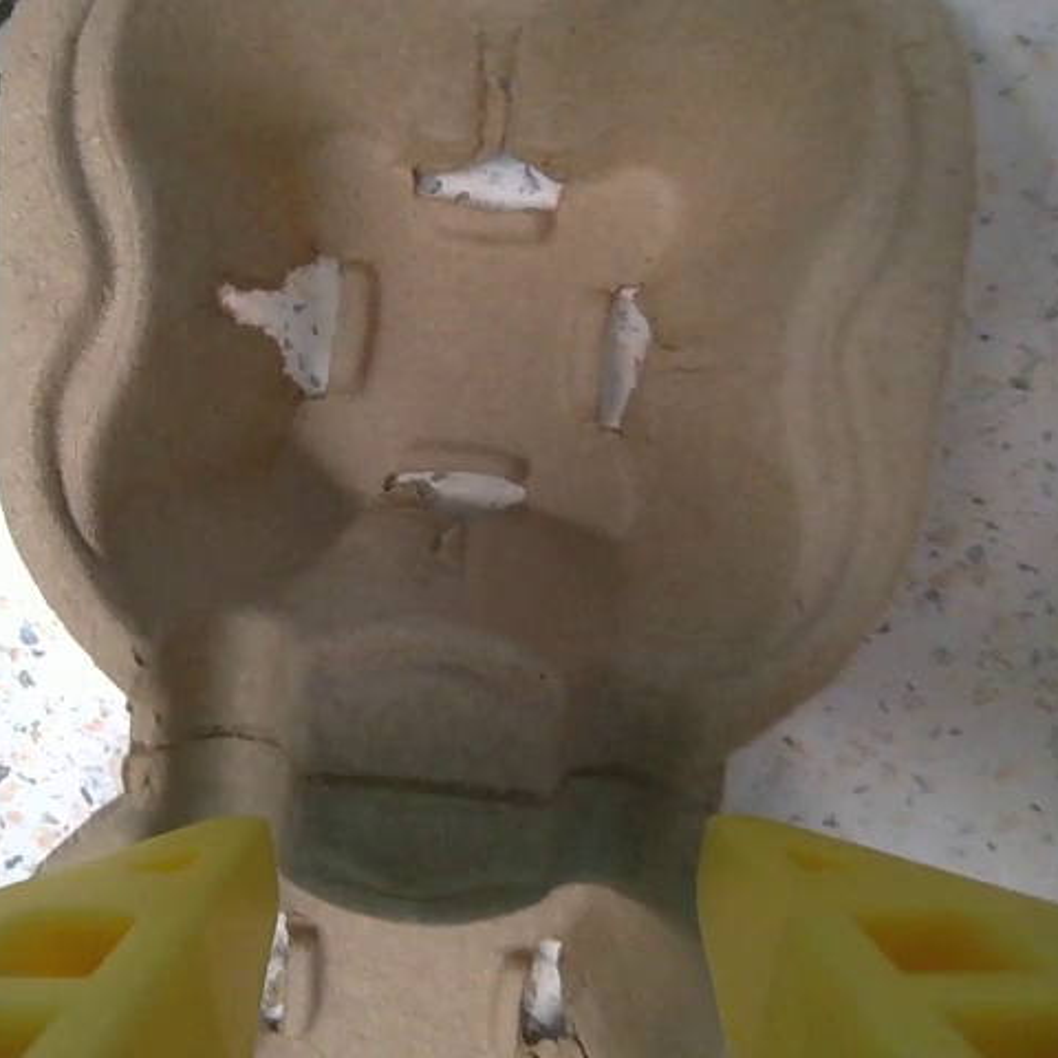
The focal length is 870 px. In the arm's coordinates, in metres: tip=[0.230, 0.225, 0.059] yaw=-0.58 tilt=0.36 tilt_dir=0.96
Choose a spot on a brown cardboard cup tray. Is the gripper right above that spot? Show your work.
Brown cardboard cup tray: at (492, 397)
Going straight down, the gripper lands at: (484, 832)
Offset right in the image ≈ 0.002 m
Offset up in the image ≈ 0.052 m
Image right, in the arm's axes = (cos(yaw), sin(yaw)) = (cos(-0.58), sin(-0.58)) = (0.836, -0.548)
Image up, in the arm's axes = (-sin(yaw), cos(yaw)) = (0.548, 0.836)
Move = offset right · image right + offset up · image up = 0.002 · (0.836, -0.548) + 0.052 · (0.548, 0.836) = (0.030, 0.042) m
Goal = tip + move = (0.230, 0.225) + (0.030, 0.042) = (0.260, 0.267) m
Length of the move = √(0.030² + 0.042²) = 0.052 m
Lined up (within 0.02 m)? 0.052 ≥ 0.02, so no
